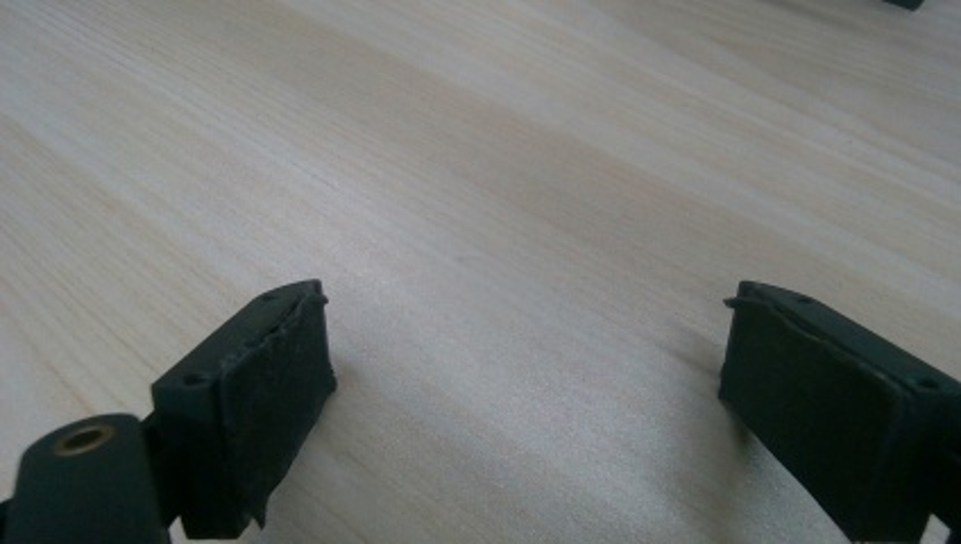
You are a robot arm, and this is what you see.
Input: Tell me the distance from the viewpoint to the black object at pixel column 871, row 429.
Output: 6.9 cm.
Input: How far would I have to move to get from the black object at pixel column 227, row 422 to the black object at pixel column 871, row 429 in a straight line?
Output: 9.1 cm.
